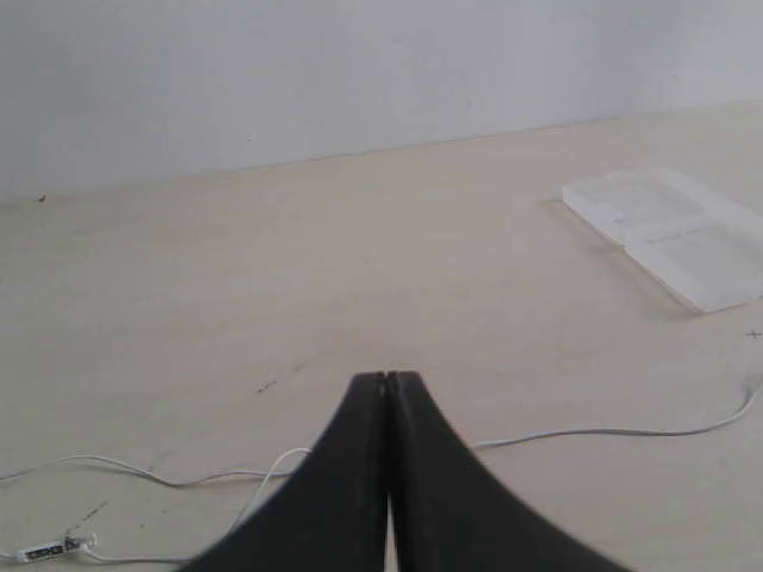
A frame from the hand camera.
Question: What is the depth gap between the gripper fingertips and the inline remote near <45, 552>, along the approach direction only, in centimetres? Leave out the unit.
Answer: 12.7

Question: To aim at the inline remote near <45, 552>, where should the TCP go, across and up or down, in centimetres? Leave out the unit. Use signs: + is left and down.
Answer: (17.0, 17.2)

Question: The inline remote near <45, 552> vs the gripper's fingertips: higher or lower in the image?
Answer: lower

